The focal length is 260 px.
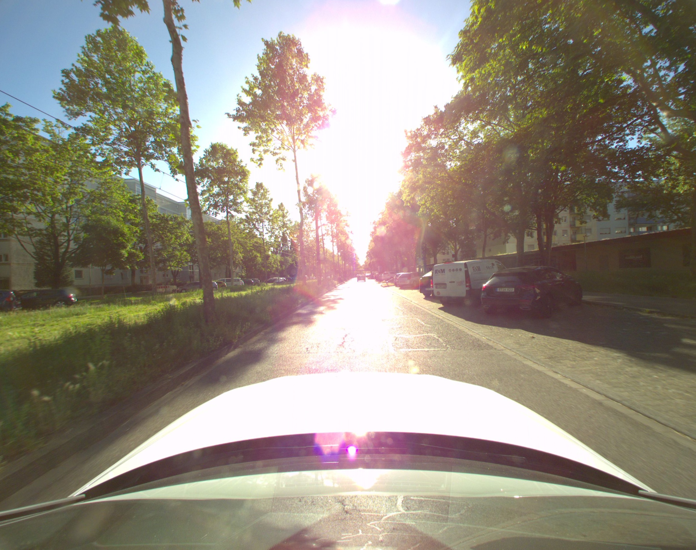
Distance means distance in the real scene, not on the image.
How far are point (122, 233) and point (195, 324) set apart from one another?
27172 millimetres

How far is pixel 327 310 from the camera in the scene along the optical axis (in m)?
11.1

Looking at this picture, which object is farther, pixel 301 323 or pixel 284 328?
pixel 301 323

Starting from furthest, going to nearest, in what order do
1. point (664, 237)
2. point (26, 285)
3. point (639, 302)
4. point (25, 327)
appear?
point (26, 285) → point (664, 237) → point (25, 327) → point (639, 302)

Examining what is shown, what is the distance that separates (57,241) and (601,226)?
85590 millimetres

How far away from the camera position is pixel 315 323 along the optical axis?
8.28m

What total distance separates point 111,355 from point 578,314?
10.6 metres

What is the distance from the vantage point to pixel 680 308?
688cm

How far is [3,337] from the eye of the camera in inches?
283

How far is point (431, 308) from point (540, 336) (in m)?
5.01

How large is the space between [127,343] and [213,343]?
1.32m

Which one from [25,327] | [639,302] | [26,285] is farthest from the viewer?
[26,285]

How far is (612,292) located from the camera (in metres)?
10.7

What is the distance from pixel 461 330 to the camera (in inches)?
267

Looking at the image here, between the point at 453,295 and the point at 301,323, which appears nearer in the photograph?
the point at 301,323

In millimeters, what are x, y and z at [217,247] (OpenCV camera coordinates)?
(-24795, -4698, 47567)

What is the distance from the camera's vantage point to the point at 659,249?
2561cm

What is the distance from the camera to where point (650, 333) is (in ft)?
17.3

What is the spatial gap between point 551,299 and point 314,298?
11620 mm

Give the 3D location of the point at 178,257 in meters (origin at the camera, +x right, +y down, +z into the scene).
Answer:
(-21.85, -1.91, 32.55)

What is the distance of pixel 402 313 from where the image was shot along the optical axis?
32.7 feet

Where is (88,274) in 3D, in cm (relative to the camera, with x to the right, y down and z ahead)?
(-4127, 12, 4061)

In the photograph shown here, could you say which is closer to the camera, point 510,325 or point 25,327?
point 510,325
